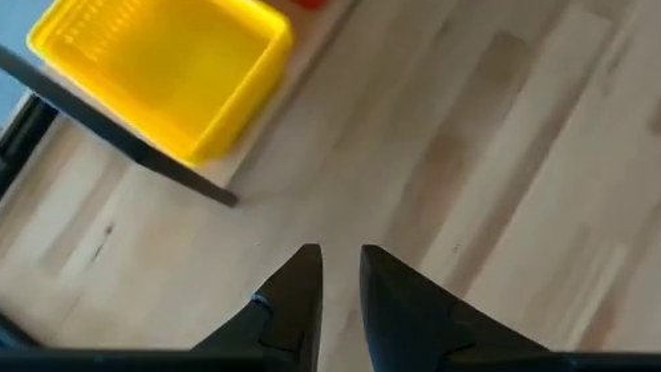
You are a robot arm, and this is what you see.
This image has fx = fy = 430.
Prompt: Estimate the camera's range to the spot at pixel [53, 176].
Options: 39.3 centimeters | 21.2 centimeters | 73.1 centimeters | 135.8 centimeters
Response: 39.3 centimeters

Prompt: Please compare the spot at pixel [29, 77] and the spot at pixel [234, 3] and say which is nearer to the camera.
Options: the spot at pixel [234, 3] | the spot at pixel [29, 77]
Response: the spot at pixel [29, 77]

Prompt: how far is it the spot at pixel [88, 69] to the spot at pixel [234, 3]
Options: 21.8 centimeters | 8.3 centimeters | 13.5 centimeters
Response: 13.5 centimeters

